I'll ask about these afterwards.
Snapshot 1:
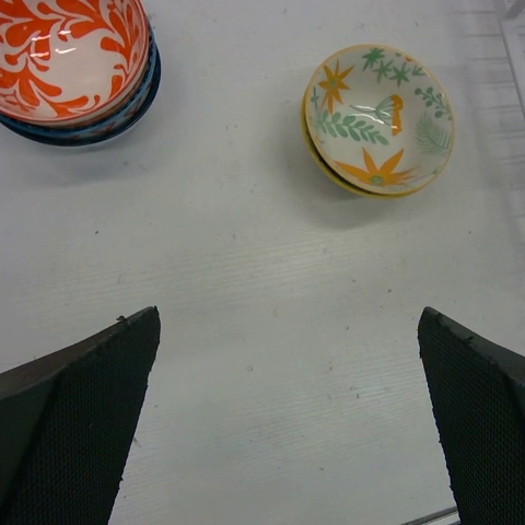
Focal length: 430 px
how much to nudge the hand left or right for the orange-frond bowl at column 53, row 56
My estimate is 17.2 centimetres to the left.

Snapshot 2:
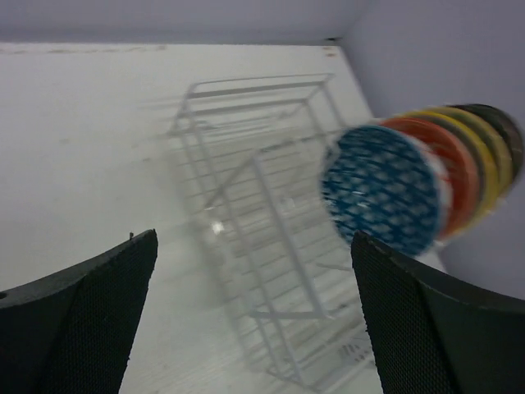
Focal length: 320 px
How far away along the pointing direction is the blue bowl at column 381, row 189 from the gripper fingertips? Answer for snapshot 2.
About 9.8 centimetres along the axis.

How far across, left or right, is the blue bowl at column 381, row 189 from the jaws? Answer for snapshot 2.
Best guess: 10.2 centimetres to the right.

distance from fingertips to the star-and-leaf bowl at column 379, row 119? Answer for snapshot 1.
My estimate: 28.1 centimetres.

